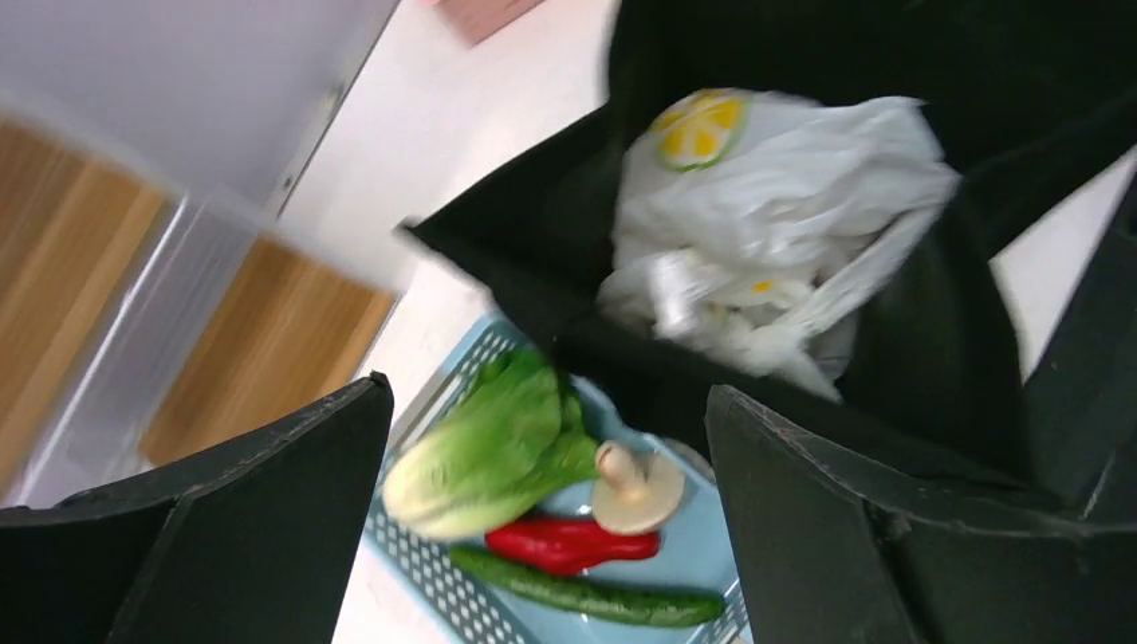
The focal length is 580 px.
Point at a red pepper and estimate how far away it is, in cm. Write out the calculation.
Position in the image: (562, 546)
Edge pixels: (488, 546), (659, 546)
Size in the image = 659 - 488 = 171 px
Actual size ≈ 13.8 cm
Depth = focal length * actual size / size in the image = 580 * 13.8 / 171 = 46.8 cm
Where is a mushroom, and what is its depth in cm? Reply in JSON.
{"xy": [637, 490], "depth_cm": 43.4}
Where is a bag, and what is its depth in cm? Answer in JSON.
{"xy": [1000, 63], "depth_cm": 27.2}
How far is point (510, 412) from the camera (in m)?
0.436
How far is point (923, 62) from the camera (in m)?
0.282
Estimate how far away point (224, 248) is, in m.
0.604
